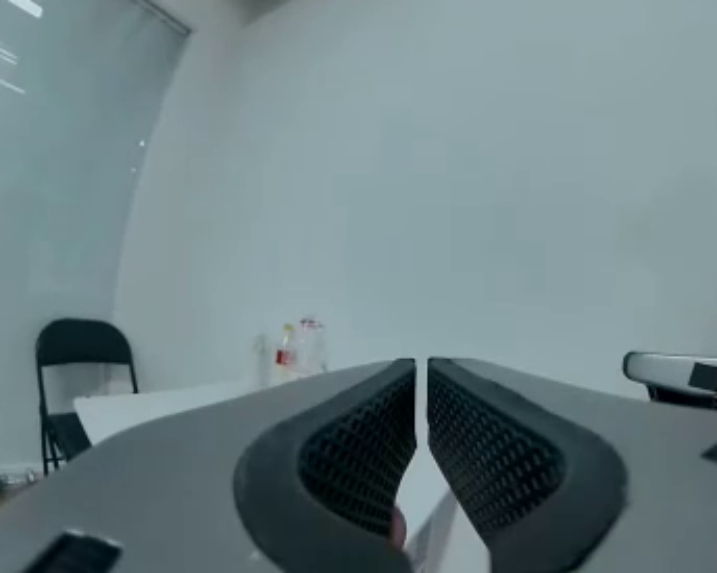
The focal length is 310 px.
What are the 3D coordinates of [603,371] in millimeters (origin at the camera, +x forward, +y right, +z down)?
(573, 514, 217)

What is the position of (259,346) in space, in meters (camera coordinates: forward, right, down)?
(1.067, -0.325, 0.203)

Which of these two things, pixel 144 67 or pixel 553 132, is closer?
pixel 553 132

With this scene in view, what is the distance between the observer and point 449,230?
0.789 metres

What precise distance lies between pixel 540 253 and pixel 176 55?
6.613 ft

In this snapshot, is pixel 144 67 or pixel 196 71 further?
pixel 196 71

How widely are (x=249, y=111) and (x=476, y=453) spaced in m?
1.675

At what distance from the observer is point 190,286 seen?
146.7 centimetres

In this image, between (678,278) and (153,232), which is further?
(153,232)

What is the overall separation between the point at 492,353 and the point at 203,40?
212.9cm

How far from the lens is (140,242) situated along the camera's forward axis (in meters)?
1.510

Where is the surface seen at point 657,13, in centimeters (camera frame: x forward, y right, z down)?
(41.4, 83.7, -73.3)

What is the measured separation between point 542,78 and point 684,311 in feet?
2.290

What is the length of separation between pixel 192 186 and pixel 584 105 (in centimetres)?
179.2

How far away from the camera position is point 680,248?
0.464 m

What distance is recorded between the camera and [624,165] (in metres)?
0.531

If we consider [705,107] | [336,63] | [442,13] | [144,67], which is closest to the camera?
[705,107]

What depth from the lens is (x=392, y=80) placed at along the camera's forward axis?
917 millimetres

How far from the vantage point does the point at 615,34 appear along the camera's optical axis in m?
0.500

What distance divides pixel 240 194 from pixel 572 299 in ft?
4.211

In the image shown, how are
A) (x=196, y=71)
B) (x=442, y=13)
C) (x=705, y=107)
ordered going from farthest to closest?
(x=196, y=71) → (x=442, y=13) → (x=705, y=107)

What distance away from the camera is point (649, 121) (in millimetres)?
483

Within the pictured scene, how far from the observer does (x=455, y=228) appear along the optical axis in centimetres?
77.9
